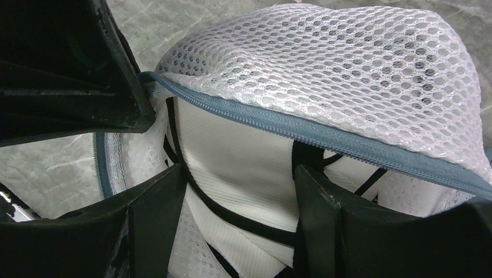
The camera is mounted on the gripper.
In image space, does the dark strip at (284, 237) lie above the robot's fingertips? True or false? False.
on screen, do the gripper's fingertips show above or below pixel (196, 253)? Above.
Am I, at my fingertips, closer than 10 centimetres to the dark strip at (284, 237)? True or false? True.
